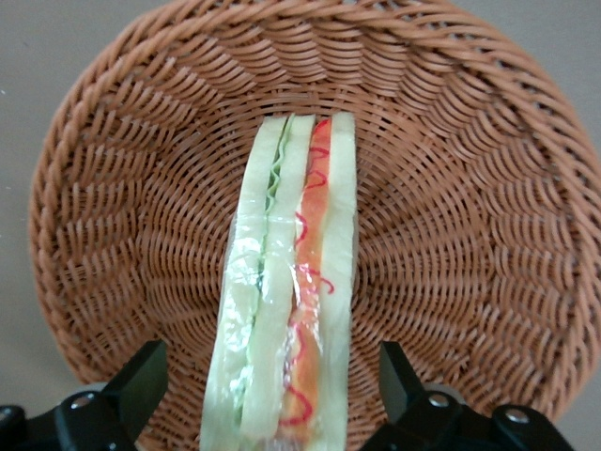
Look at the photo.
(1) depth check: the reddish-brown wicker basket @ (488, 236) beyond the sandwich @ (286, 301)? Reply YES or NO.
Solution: YES
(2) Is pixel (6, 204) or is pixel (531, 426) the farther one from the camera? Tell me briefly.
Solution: Pixel (6, 204), by depth.
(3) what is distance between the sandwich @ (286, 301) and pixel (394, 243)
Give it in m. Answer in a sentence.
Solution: I'd say 0.105 m.
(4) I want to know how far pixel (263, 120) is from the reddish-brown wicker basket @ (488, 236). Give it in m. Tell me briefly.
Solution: ~0.140 m
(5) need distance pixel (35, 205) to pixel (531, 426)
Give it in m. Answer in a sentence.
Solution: My estimate is 0.225 m.
